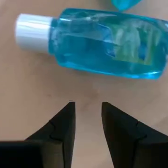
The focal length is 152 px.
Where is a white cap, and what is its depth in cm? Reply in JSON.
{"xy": [32, 33], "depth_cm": 9.3}
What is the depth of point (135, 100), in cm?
11.1
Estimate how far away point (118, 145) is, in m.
0.076
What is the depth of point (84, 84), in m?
0.111
